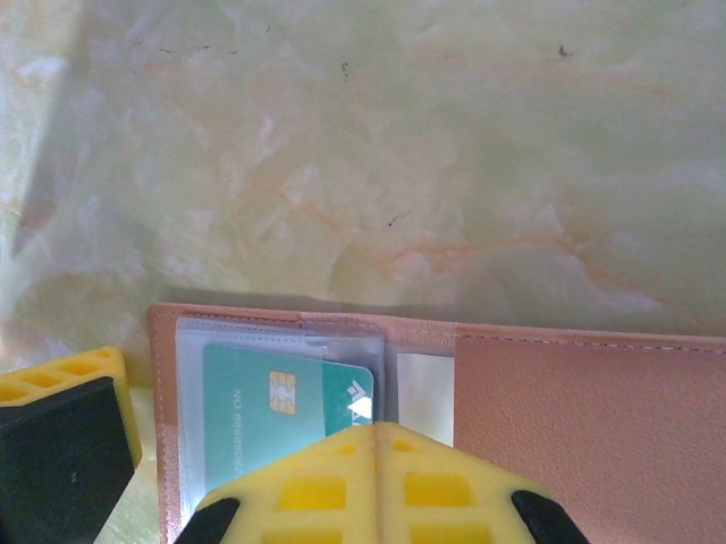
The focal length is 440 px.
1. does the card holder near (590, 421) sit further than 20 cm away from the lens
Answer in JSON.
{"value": false}
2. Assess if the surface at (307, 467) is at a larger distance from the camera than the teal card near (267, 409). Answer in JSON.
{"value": false}
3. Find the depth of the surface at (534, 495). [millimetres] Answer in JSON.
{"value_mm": 62}
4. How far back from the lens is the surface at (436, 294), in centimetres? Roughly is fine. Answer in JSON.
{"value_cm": 11}
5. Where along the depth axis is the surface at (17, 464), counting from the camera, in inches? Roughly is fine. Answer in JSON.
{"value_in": 4}
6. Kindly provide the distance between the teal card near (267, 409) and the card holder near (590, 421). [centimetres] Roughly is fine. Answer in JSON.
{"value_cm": 8}
